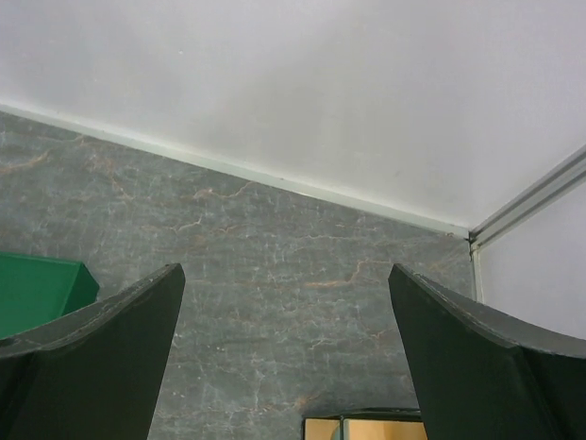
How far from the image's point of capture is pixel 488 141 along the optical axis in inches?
21.22

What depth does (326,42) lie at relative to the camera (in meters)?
0.456

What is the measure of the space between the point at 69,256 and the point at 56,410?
1.783 ft

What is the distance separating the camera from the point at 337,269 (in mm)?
610

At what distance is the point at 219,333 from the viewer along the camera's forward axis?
52.3 cm

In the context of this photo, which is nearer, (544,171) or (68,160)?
(544,171)

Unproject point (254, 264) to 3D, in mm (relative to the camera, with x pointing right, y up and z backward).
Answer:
(-61, -71, -585)

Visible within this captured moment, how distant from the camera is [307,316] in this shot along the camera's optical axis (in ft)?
1.840

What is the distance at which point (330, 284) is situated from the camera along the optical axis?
595 millimetres

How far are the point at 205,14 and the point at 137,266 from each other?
35.9 centimetres

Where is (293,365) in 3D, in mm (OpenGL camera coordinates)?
(1, -207, -522)

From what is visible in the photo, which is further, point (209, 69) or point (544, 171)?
point (544, 171)

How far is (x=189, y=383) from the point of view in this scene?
0.484 metres

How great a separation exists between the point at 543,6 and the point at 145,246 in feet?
1.915

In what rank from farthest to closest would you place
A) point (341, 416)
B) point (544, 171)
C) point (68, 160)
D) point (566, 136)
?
point (68, 160) → point (544, 171) → point (566, 136) → point (341, 416)

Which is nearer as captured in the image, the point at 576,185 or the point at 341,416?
the point at 341,416

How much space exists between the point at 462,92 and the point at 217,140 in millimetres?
386

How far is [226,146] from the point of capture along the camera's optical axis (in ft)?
2.114

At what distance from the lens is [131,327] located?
0.328 ft

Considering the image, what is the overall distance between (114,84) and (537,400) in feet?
2.121

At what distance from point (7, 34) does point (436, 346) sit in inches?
27.16

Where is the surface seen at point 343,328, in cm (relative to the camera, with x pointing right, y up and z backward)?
(7.6, -16.5, -56.4)

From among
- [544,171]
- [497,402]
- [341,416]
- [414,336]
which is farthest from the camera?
[544,171]
